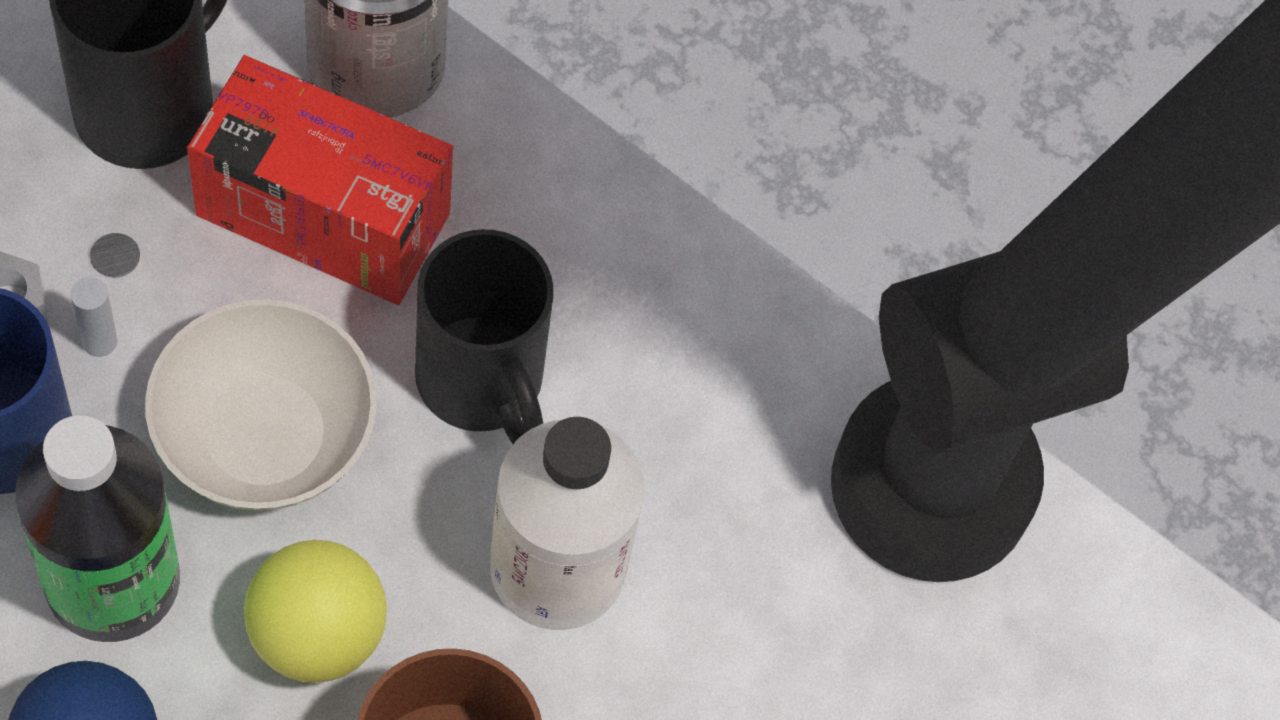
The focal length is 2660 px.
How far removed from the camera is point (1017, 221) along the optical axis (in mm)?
2323

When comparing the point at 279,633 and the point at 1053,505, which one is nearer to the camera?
the point at 279,633

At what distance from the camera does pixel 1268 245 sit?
233.5 centimetres

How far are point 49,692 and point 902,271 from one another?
48.09 inches

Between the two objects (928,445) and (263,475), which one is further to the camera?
(263,475)

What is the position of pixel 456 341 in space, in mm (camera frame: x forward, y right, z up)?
(1257, -87, 9)

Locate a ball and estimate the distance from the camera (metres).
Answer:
(315, 611), 1.224 metres

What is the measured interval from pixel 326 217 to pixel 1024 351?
15.10 inches

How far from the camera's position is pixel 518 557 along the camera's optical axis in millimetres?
1235

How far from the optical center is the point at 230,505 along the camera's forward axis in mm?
1274

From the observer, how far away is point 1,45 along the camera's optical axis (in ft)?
4.635

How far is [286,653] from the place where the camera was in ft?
4.037

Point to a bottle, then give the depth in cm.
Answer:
(565, 523), 120.0 cm

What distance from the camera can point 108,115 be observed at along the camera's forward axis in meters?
1.342

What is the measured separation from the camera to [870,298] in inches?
89.67

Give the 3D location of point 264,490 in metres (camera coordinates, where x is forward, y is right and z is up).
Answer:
(1.309, -0.185, -0.064)

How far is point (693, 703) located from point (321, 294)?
28.6 cm

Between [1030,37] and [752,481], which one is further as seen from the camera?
[1030,37]

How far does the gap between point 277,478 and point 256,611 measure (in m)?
0.100
